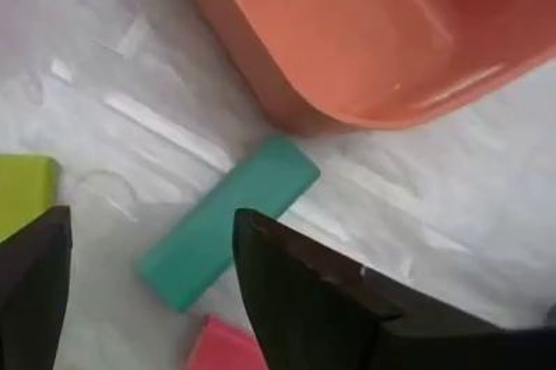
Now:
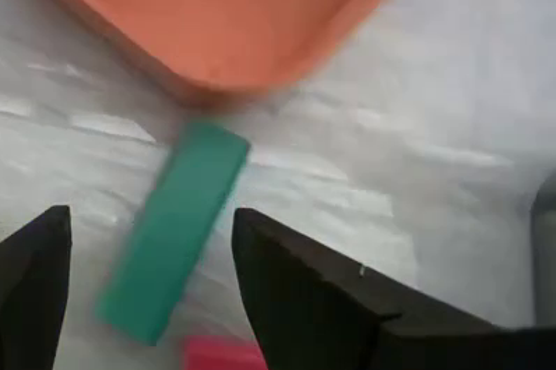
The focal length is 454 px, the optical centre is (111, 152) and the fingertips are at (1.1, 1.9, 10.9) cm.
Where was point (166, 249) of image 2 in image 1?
[216, 238]
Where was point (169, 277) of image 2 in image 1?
[211, 262]
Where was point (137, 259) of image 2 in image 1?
[187, 238]
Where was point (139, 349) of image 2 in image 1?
[168, 313]
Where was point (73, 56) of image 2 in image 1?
[181, 42]
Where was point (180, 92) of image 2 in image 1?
[272, 105]
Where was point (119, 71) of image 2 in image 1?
[219, 71]
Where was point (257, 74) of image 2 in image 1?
[346, 112]
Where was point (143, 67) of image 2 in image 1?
[244, 71]
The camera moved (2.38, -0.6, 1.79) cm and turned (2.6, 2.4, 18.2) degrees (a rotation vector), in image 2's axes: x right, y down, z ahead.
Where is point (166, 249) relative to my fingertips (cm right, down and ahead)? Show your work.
In image 1: (216, 238)
Lens distortion: small
With the camera's turn undone = (216, 238) rotated by (-2.6, -2.4, -18.2) degrees = (222, 224)
Shift in x = 222 - 166 = 56 px
Pixels from centre = 222 - 111 = 111 px
Depth = (focal length * move right - pixels from centre * move ahead) / shift = (454 * 2.38 - 111 * 1.79) / 56 = (1080.52 - 198.69) / 56 = 881.83 / 56 = 15.7 cm
Right of the camera = (x - centre x) * depth / focal length = (166 - 111) * 15.7 / 454 = 1.9 cm
Down from the camera = (y - centre y) * depth / focal length = (249 - 152) * 15.7 / 454 = 3.4 cm
Offset = (right, down, depth) - fingertips = (1.9, 3.4, 15.7) - (1.1, 1.9, 10.9) = (0.8, 1.5, 4.8) cm
Would closing now pinch that exact spot? no
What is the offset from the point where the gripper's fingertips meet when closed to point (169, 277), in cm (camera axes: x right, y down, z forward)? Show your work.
In image 1: (211, 262)
Lens distortion: small
With the camera's turn undone = (211, 262) rotated by (-2.6, -2.4, -18.2) degrees = (225, 249)
Shift in x = 225 - 169 = 56 px
Pixels from centre = 225 - 111 = 114 px
Depth = (focal length * move right - pixels from centre * move ahead) / shift = (454 * 2.38 - 114 * 1.79) / 56 = (1080.52 - 204.06) / 56 = 876.46 / 56 = 15.7 cm
Right of the camera = (x - centre x) * depth / focal length = (169 - 111) * 15.7 / 454 = 2.0 cm
Down from the camera = (y - centre y) * depth / focal length = (277 - 152) * 15.7 / 454 = 4.3 cm
Offset = (right, down, depth) - fingertips = (2.0, 4.3, 15.7) - (1.1, 1.9, 10.9) = (0.9, 2.4, 4.8) cm
Would closing now pinch that exact spot? no
